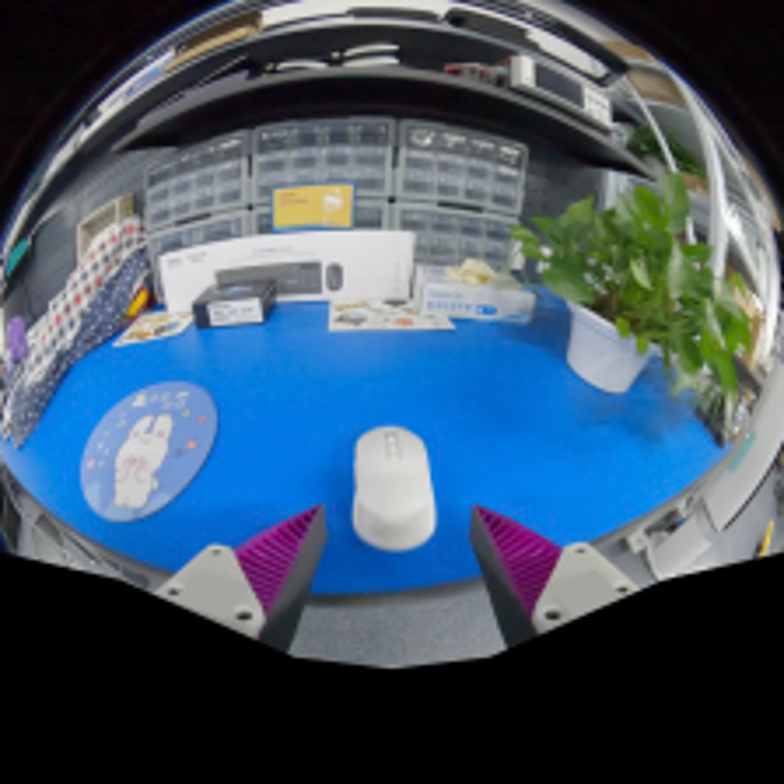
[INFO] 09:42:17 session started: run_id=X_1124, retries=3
From the camera's point of view, which is nearer: the mouse near [393, 484] or the blue tabletop near [526, 439]? Answer: mouse
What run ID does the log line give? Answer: The run ID in the log line is X_1124.
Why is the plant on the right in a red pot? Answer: The pot is white, not red.
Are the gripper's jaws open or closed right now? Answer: Open.
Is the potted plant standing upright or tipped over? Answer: Standing upright.
Edge to edge, how wide is the mouse near [393, 484], in inches? Just the number. Answer: 2.3
